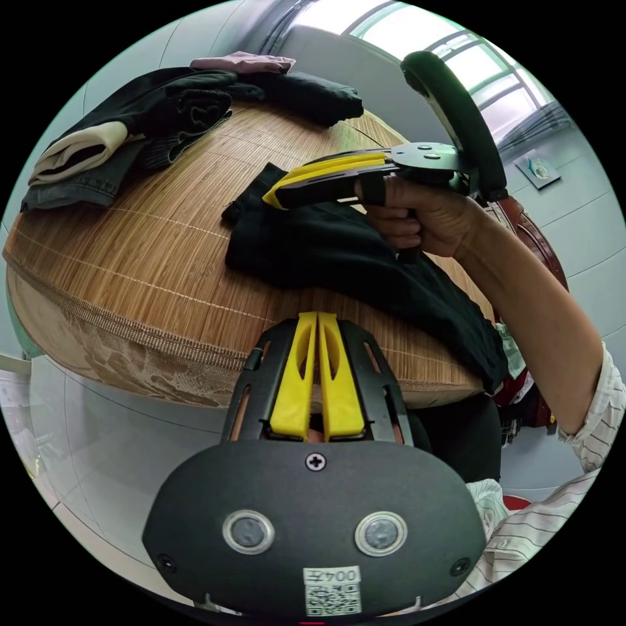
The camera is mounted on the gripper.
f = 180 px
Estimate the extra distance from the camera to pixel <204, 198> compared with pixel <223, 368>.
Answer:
around 25 mm
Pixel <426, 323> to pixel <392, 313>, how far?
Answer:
around 76 mm
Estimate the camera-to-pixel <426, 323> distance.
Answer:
around 269 mm
